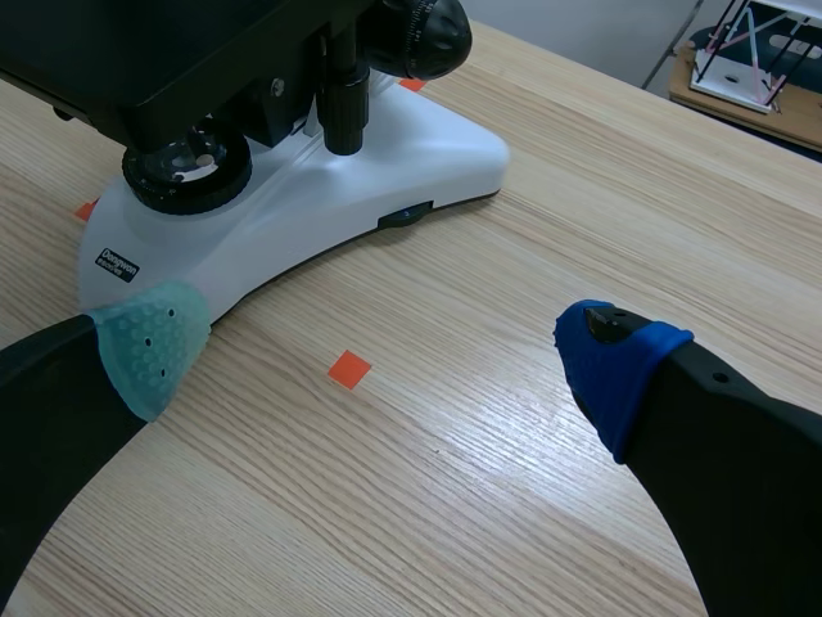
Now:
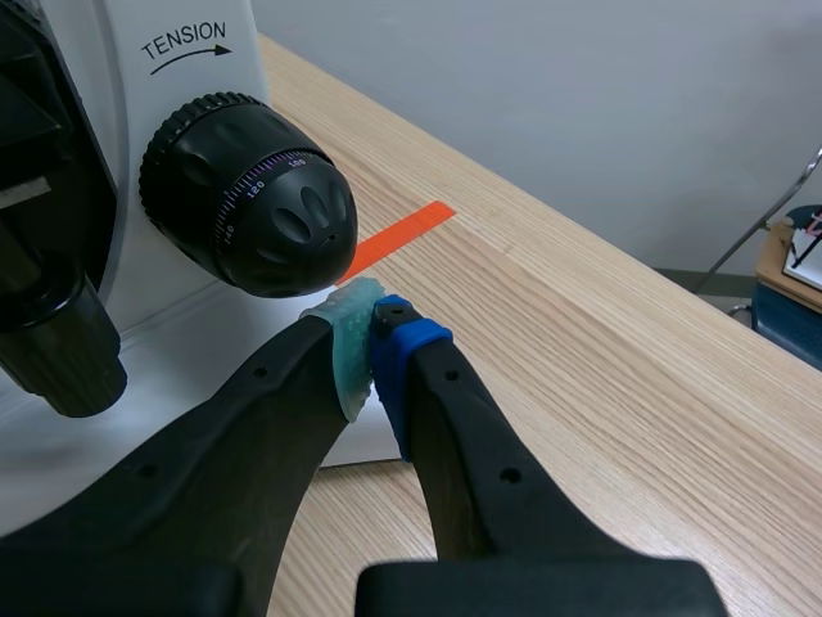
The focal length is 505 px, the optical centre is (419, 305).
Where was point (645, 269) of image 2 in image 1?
[598, 74]
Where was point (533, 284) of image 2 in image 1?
[525, 94]
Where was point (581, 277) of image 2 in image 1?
[556, 85]
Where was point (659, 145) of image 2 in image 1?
out of view
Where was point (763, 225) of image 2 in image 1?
[671, 52]
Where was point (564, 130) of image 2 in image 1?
out of view
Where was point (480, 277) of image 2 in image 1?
[488, 93]
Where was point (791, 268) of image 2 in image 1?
[696, 82]
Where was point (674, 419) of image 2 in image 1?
[634, 161]
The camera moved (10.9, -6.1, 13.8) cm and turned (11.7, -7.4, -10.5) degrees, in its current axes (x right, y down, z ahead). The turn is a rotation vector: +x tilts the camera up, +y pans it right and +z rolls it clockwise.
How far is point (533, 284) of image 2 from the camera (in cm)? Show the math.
Same point in image 1: (525, 94)
Lens distortion: small
Corrected for the turn = (525, 94) rotated by (-11.7, 7.4, 10.5) degrees = (614, 229)
Disparity in x = 614 - 533 = 81 px
Pixels from centre = 614 - 419 = 195 px
Depth = (focal length · move right - pixels from centre · move ahead) / disparity = (505 · 10.9 - 195 · 13.8) / 81 = (5504.5 - 2691) / 81 = 2813.5 / 81 = 34.7 cm
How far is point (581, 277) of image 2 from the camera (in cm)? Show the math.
Same point in image 1: (556, 85)
Lens distortion: small
Corrected for the turn = (556, 85) rotated by (-11.7, 7.4, 10.5) degrees = (647, 225)
Disparity in x = 647 - 581 = 66 px
Pixels from centre = 647 - 419 = 228 px
Depth = (focal length · move right - pixels from centre · move ahead) / disparity = (505 · 10.9 - 228 · 13.8) / 66 = (5504.5 - 3146.4) / 66 = 2358.1 / 66 = 35.7 cm
